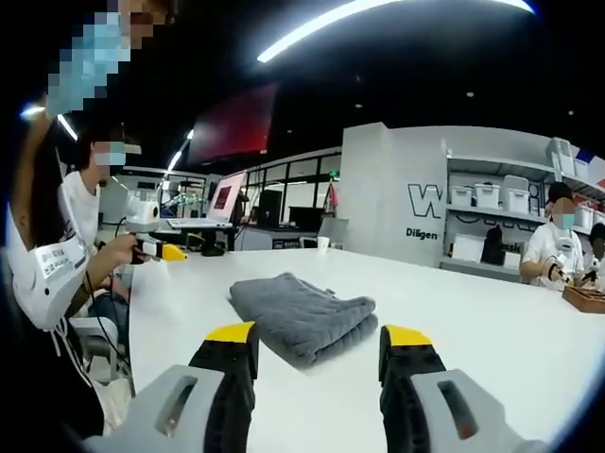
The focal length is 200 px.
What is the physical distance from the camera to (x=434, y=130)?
7.469 ft

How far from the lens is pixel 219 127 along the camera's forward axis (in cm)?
81.6

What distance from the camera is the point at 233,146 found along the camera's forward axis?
77.9cm

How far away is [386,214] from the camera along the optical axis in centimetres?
283.2

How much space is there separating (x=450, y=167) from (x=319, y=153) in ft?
9.841

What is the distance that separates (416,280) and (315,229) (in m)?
2.553

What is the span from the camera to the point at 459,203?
1773 millimetres

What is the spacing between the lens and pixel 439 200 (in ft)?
7.635

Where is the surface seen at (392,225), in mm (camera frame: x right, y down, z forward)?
(1168, -169, 2767)

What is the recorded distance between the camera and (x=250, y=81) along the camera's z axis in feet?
2.448

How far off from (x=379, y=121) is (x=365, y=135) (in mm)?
367

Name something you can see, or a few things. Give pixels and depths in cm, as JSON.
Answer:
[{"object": "towel", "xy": [302, 316], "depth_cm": 29.3}]

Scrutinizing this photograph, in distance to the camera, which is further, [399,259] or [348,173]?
[348,173]

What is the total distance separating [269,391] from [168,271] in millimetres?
486

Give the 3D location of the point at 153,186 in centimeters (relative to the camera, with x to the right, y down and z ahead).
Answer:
(-487.5, -154.1, 453.7)

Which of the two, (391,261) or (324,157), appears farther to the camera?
(324,157)

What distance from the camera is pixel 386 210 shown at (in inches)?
111.62

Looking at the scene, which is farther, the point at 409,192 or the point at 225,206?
the point at 409,192
